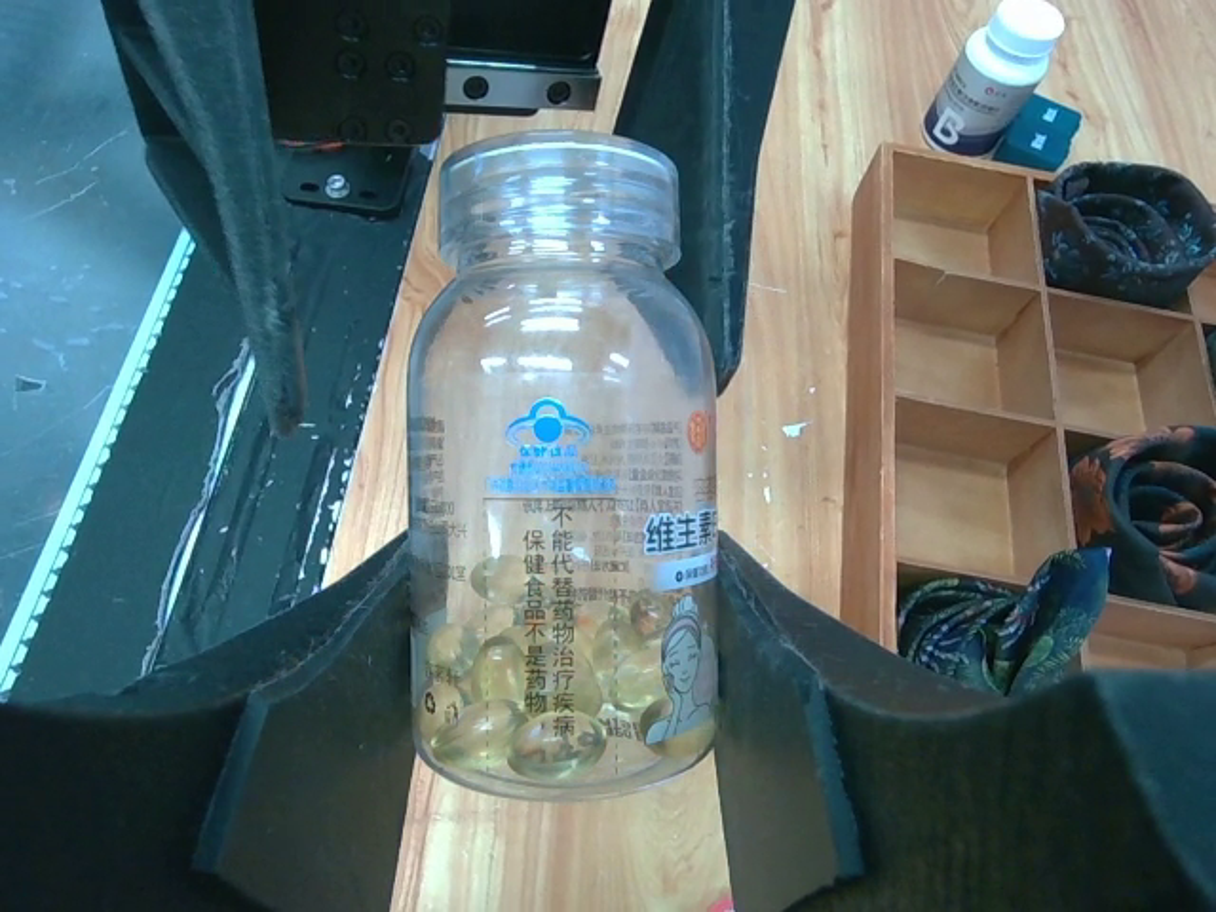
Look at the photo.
**Estimate the real-world distance between the white cap located at <1023, 38> and the vial located at <563, 470>.**
0.473 meters

**Sanity check: how long is the vial located at <563, 470> really?**
0.092 meters

**Estimate depth: the vial located at <563, 470>.**
0.099 meters

**Before I do anything, I need to know how wide the vial located at <563, 470> is.**
0.045 meters

